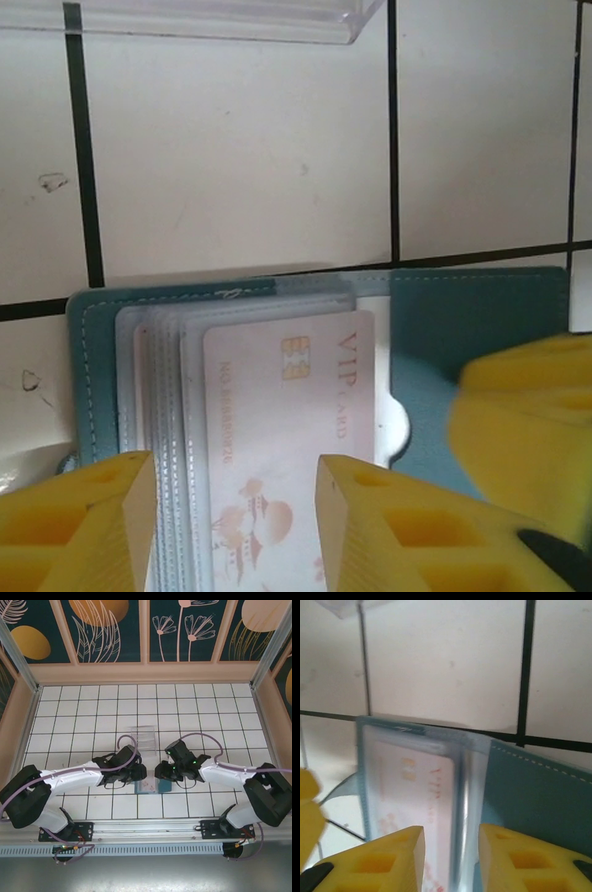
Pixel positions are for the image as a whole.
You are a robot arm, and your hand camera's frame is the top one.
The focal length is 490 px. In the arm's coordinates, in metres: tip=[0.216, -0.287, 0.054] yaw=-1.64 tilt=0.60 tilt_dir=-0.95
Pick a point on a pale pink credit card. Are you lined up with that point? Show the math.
Pale pink credit card: pixel (289, 419)
Spot straight below the gripper: (167, 417)
Error right in the image ≈ 0.033 m
Error up in the image ≈ -0.004 m
Image right, in the arm's axes = (cos(yaw), sin(yaw)) = (cos(-1.64), sin(-1.64)) = (-0.069, -0.998)
Image up, in the arm's axes = (-sin(yaw), cos(yaw)) = (0.998, -0.069)
Move = error right * image right + error up * image up = 0.033 * (-0.069, -0.998) + (-0.004) * (0.998, -0.069) = (-0.006, -0.033) m
Goal = tip + move = (0.216, -0.287) + (-0.006, -0.033) = (0.210, -0.320) m
Length of the move = sqrt((-0.006)^2 + (-0.033)^2) = 0.034 m
Lined up (within 0.02 m)? 0.034 >= 0.02, so no
